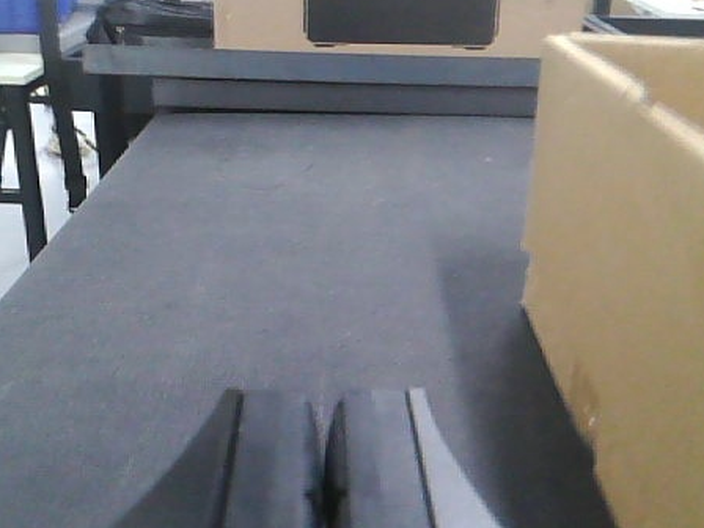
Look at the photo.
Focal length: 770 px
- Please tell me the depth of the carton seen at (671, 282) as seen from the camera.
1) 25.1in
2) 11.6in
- 2) 11.6in
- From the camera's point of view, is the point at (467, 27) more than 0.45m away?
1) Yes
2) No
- 1) Yes
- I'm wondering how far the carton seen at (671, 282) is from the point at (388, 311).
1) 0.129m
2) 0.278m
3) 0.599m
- 2) 0.278m
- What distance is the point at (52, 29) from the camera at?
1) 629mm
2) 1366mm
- 2) 1366mm
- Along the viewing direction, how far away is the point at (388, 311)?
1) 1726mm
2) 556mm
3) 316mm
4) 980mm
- 2) 556mm
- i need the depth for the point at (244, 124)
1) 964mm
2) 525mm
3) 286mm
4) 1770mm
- 1) 964mm
